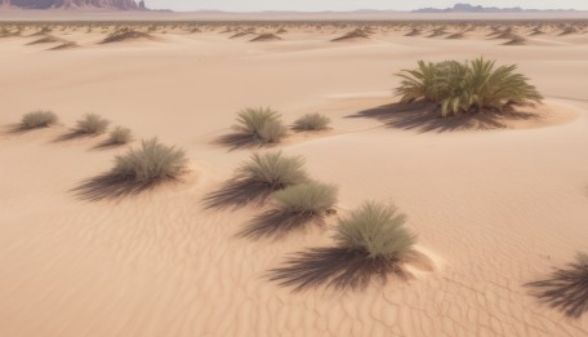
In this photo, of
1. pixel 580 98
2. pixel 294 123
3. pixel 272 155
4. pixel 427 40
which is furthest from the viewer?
pixel 427 40

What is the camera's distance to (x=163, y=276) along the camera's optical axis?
5318mm

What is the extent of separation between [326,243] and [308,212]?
0.85 m

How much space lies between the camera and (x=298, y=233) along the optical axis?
236 inches

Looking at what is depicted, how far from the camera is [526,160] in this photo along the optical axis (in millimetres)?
8174

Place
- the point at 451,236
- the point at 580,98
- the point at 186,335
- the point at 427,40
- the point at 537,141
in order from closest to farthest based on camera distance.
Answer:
the point at 186,335 → the point at 451,236 → the point at 537,141 → the point at 580,98 → the point at 427,40

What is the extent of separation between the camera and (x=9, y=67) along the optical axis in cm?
2309

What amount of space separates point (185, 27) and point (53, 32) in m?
21.6

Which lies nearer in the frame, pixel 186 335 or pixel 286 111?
pixel 186 335

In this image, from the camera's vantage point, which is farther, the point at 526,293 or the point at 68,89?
the point at 68,89

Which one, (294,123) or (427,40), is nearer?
(294,123)

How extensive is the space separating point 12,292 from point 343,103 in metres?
11.2

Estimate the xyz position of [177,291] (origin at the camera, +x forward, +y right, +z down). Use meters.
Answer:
(5.02, -1.24, 1.31)

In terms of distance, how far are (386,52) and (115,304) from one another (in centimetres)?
2699

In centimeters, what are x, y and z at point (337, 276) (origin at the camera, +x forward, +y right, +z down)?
(496, 47, 117)

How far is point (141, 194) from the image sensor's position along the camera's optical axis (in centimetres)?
767

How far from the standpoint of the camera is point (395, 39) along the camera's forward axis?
1733 inches

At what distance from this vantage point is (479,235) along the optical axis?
224 inches

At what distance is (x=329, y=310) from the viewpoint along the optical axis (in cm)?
446

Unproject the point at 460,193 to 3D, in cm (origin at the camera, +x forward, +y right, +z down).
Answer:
(702, 260, 38)

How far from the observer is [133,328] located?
14.6 feet

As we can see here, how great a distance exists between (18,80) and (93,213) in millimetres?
16443

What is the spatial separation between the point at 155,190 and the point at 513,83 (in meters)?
8.83
